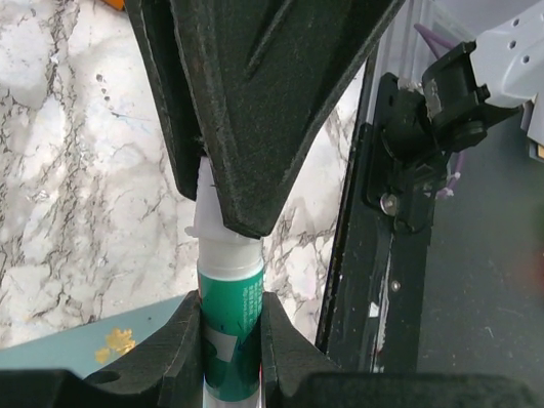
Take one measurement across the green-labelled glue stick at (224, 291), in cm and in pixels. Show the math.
Actual span ~ 1.8 cm
Opposite edges: (200, 293), (262, 288)
Span in the image = sqrt((262 - 200)**2 + (293 - 288)**2) = 62 px
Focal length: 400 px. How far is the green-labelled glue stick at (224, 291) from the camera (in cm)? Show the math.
Distance = focal length * actual span / span in the image = 400 * 1.8 / 62 = 11.6 cm
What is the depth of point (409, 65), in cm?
56.5
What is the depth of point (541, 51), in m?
0.322
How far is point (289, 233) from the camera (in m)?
0.414
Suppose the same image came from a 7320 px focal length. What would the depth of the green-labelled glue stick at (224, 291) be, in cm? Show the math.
Distance = focal length * actual span / span in the image = 7320 * 1.8 / 62 = 212.5 cm
